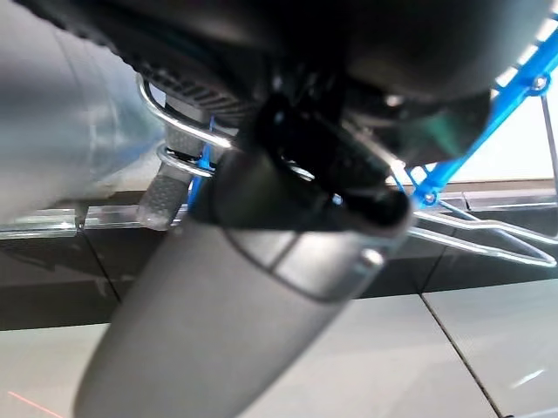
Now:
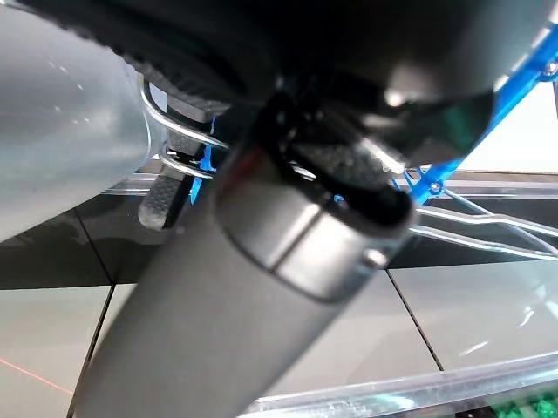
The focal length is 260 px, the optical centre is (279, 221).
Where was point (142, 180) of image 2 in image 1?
hidden
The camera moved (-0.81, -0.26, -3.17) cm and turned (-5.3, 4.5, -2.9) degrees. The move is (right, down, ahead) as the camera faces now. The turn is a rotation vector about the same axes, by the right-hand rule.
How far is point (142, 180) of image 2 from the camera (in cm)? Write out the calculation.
Same point in image 1: hidden, so can't triangulate
Depth by eye ≈ 50.8 cm
